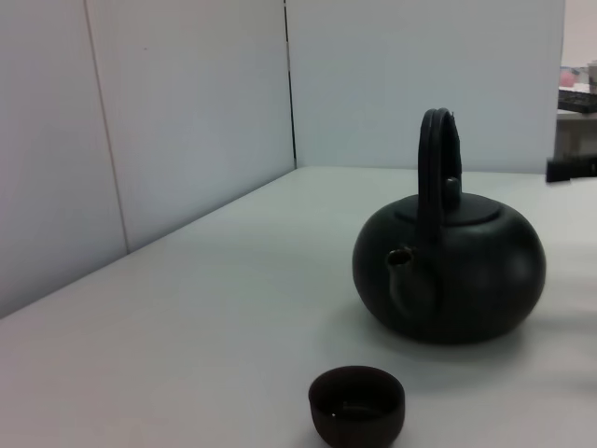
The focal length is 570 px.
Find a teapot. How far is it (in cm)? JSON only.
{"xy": [449, 261], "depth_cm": 35.7}
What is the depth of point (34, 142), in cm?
51.8
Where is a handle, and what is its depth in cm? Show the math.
Position in the image: (440, 167)
Opposite edges: (438, 243), (440, 109)
Apparent span = sqrt((440 - 438)^2 + (243 - 109)^2) = 134 px
Actual span ≈ 9.1 cm
Depth = focal length * actual span / apparent span = 570 * 9.1 / 134 = 38.7 cm
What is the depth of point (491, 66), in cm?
80.7
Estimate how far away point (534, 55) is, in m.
0.779
